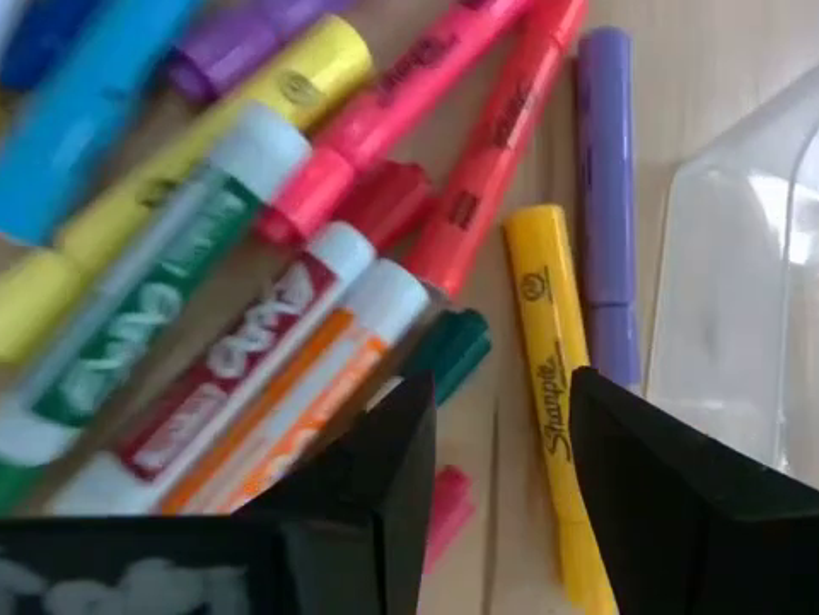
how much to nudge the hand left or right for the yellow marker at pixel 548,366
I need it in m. 0.016 meters right to line up with the yellow marker at pixel 548,366.
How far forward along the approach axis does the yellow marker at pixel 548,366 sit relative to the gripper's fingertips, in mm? The yellow marker at pixel 548,366: 53 millimeters.
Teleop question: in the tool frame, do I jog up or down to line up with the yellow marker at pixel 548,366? For pointing at the yellow marker at pixel 548,366, the required vertical shift in the end effector's frame is down.
